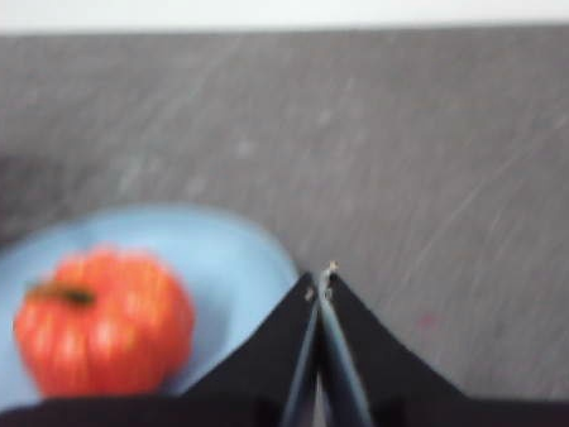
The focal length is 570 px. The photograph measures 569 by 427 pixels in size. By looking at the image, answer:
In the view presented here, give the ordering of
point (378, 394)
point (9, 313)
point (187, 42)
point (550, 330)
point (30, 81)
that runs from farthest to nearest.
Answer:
1. point (187, 42)
2. point (30, 81)
3. point (9, 313)
4. point (550, 330)
5. point (378, 394)

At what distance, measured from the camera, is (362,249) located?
369 mm

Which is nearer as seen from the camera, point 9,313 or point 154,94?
point 9,313

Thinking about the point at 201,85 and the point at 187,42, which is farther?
the point at 187,42

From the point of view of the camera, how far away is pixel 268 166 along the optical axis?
0.464 m

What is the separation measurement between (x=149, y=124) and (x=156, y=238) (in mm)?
202

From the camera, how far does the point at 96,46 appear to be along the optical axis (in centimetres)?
76.3

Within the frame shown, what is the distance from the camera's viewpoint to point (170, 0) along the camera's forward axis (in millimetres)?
781

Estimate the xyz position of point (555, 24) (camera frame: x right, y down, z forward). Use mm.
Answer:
(336, -234, 678)

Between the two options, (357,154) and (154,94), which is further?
(154,94)

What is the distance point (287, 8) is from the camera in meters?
0.751

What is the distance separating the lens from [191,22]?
793 millimetres

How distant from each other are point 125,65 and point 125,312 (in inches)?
19.47

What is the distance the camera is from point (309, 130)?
510 millimetres

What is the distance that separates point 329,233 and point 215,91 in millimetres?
277

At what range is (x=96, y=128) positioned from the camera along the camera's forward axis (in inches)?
21.75

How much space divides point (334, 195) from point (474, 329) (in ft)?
0.503

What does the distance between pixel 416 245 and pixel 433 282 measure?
35 millimetres

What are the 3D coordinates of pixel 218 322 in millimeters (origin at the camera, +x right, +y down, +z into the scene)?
(-37, 61, 327)

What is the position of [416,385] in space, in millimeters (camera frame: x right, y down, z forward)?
(19, 25, 83)

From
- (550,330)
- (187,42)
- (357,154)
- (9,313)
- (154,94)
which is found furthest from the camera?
(187,42)

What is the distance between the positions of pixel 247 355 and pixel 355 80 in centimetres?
53.2

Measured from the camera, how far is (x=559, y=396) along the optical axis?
0.268m
